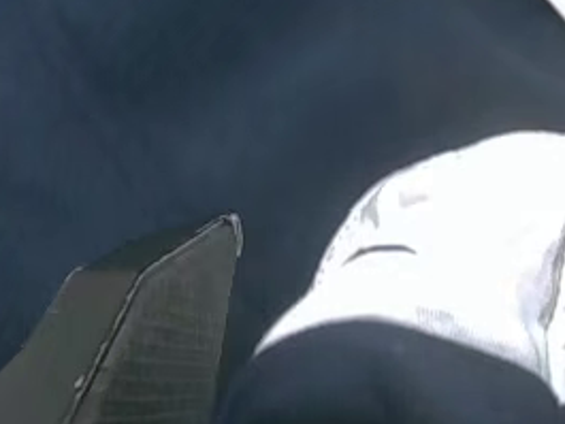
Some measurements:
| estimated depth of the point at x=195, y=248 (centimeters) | 8.9 |
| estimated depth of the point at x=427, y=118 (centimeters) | 12.5 |
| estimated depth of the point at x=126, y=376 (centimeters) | 7.3 |
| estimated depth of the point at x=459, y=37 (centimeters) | 12.6 |
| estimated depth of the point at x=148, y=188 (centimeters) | 13.6 |
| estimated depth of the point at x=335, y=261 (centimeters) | 11.7 |
